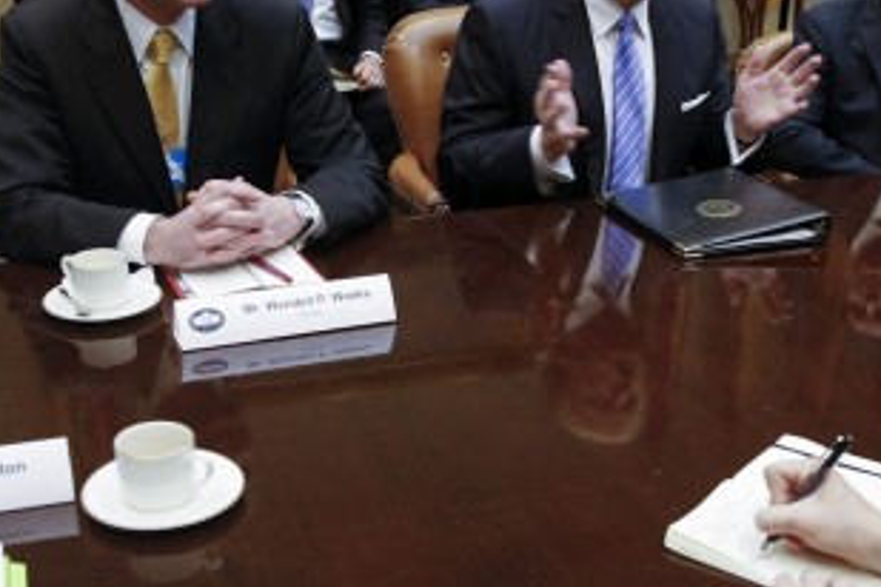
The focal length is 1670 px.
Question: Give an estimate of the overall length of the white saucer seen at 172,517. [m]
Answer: Around 0.13 m

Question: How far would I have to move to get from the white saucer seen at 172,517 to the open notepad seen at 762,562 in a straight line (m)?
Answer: Around 0.47 m

